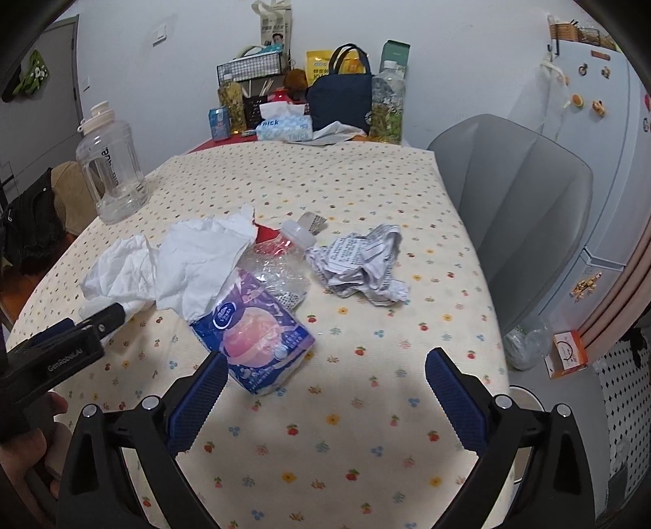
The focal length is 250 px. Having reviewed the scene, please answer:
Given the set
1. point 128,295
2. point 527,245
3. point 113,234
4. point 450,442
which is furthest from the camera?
point 527,245

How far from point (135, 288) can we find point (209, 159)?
1.504ft

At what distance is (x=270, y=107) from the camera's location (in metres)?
0.511

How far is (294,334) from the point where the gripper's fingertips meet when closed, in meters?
0.028

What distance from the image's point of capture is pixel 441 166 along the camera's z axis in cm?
56.8

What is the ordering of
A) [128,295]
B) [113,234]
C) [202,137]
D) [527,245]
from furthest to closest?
[202,137] → [527,245] → [113,234] → [128,295]

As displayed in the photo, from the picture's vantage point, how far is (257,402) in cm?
14.7

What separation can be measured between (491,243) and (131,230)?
2.481 feet

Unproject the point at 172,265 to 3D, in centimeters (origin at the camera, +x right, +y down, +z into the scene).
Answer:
(-11.0, -0.9, 15.6)

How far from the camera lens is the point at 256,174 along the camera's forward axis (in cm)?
40.7

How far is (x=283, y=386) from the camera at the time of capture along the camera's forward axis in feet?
0.510

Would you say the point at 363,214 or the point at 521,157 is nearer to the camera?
the point at 363,214

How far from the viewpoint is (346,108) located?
56.9 centimetres

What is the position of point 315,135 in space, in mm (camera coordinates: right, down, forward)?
(-24, -372, 574)

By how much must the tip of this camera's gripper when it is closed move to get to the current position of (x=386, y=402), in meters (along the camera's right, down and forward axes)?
(0.039, 0.044, 0.017)

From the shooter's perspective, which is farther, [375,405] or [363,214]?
[363,214]

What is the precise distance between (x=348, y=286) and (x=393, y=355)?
0.213ft

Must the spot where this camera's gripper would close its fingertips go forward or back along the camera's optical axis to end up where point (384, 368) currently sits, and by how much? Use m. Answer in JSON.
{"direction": "forward", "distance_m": 0.035}

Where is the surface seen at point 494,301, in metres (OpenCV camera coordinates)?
(0.400, 0.053, 0.492)

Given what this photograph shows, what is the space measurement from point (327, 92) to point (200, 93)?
68.8 cm

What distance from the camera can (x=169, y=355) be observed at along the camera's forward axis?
16.7 cm

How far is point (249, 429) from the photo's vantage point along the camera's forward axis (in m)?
0.133

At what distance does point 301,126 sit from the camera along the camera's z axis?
0.525 m

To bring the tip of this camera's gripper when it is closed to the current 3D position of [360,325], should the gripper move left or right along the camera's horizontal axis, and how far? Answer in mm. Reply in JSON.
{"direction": "right", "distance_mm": 26}

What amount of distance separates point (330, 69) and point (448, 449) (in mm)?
815

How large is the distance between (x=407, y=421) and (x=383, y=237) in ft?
0.436

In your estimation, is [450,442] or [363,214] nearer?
[450,442]
